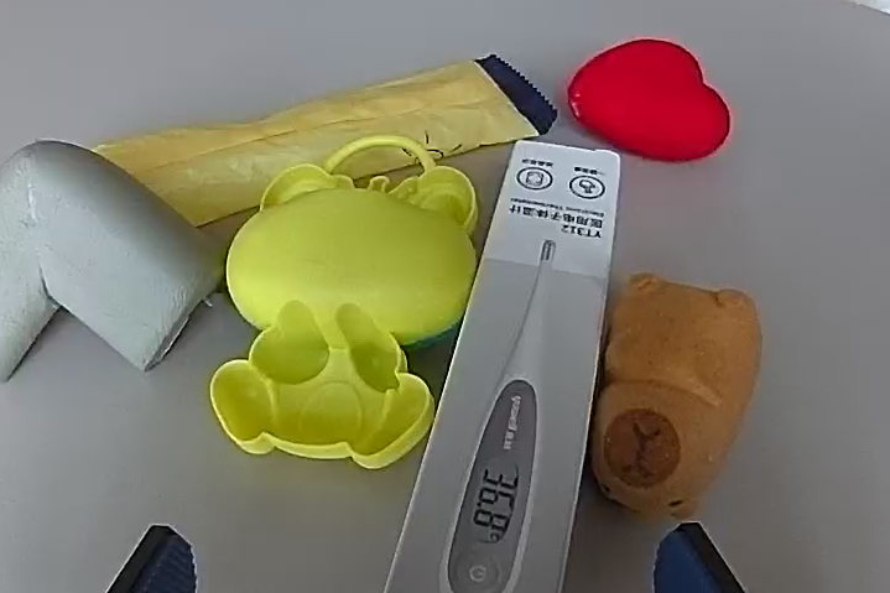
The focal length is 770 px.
Query: Can you estimate how long the brown plush bear is? Use millimeters. Digits only.
Result: 42
Query: Guess how far the brown plush bear is from the lens. Use millimeters. Digits only.
Result: 132
Query: If you measured straight from the red heart at (641, 95) to the brown plush bear at (682, 358) with a ruler, what would you get? Use millimeters. Digits only.
Result: 108
